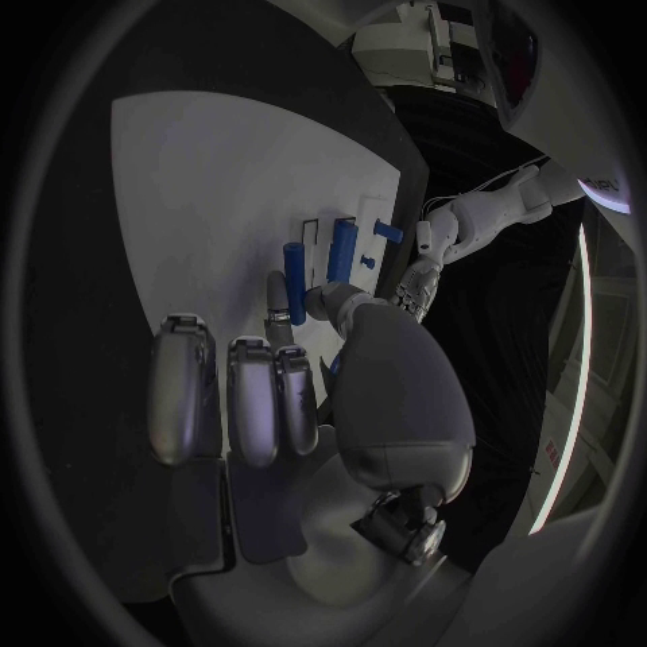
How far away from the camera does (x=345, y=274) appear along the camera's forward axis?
7.09 inches

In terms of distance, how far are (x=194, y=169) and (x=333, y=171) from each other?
0.128 meters

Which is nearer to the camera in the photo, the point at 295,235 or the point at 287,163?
the point at 287,163

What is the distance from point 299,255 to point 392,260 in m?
0.388

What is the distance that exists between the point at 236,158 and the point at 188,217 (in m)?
0.040

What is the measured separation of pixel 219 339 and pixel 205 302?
0.090 ft

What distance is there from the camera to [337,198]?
173mm

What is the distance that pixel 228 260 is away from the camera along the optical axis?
10.9 cm

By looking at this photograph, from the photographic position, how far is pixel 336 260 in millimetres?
170

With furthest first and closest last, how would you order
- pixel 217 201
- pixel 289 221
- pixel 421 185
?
1. pixel 421 185
2. pixel 289 221
3. pixel 217 201

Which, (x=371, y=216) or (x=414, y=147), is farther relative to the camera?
(x=414, y=147)

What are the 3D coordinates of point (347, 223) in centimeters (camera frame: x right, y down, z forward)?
(2.7, -7.6, 16.2)

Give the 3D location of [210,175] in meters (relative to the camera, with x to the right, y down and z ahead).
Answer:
(-0.060, -0.066, 0.079)

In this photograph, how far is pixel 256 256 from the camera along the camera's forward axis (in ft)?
0.418

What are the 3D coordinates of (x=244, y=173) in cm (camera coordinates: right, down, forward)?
(-4.6, -7.5, 9.4)

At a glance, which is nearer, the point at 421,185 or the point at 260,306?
the point at 260,306

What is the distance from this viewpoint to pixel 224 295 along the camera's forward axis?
0.382 ft

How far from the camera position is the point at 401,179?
30.1cm

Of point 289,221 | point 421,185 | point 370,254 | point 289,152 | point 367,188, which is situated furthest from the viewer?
point 421,185

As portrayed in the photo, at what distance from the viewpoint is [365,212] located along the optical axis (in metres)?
0.221

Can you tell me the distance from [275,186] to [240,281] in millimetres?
61

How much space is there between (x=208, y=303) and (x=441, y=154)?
1.379m

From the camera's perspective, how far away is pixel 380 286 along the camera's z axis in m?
0.426
